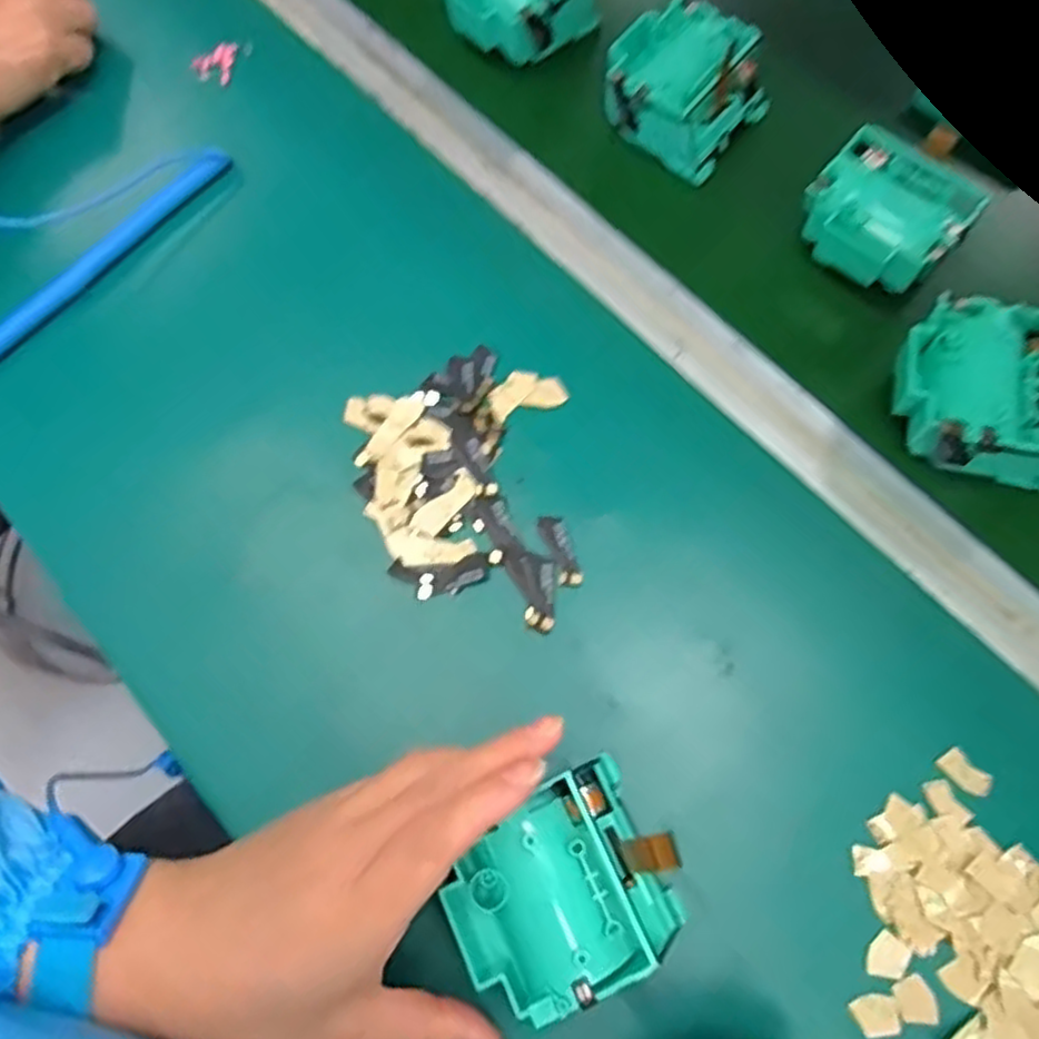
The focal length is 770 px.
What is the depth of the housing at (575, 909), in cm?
29.2
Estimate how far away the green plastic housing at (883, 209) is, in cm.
40.2
